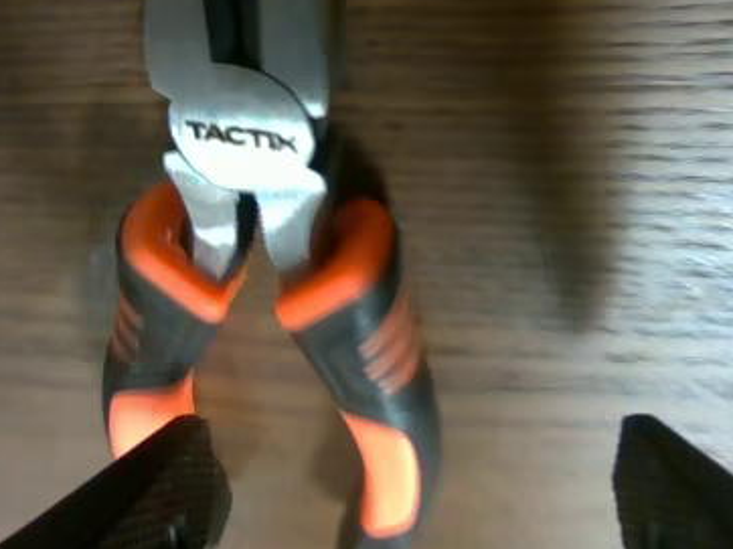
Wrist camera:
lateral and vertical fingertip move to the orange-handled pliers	left by 0.017 meters / up by 0.059 meters
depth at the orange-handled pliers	0.068 meters
